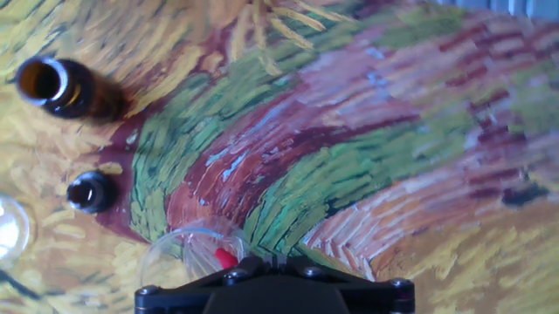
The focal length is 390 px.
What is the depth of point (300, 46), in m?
0.42
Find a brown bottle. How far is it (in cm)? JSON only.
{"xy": [61, 87], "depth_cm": 32.0}
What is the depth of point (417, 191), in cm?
42.0
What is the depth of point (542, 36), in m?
0.42
